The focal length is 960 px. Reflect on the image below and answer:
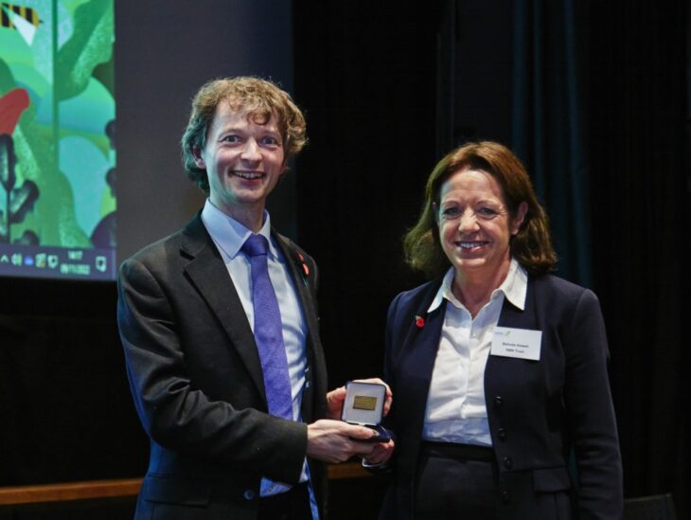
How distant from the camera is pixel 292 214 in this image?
4453mm

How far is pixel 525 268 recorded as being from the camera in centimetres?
269

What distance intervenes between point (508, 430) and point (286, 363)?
59 centimetres

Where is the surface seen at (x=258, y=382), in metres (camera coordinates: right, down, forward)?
(-0.21, 0.29, 2.28)

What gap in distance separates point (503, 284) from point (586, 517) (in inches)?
25.3

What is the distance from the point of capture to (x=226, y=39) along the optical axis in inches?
172

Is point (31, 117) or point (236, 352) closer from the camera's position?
point (236, 352)

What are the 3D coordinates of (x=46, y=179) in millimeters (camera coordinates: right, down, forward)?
(-1196, -322, 3830)

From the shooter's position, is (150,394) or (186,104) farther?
(186,104)

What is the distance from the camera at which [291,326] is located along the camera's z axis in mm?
2443

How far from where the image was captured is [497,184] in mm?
2633

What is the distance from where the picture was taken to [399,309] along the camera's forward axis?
9.25 feet

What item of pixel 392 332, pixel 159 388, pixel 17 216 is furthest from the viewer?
pixel 17 216

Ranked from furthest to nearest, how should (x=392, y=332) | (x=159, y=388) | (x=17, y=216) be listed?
(x=17, y=216), (x=392, y=332), (x=159, y=388)

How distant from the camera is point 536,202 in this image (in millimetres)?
2695

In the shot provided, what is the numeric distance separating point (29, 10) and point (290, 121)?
175cm

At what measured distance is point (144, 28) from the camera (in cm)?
420

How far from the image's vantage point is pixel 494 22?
4801 mm

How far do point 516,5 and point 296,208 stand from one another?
4.81 feet

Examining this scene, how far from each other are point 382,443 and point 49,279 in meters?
1.92

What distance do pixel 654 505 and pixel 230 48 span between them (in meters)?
2.66

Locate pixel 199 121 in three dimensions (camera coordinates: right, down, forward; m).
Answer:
(-0.39, -0.36, 2.52)

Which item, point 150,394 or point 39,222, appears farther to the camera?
point 39,222
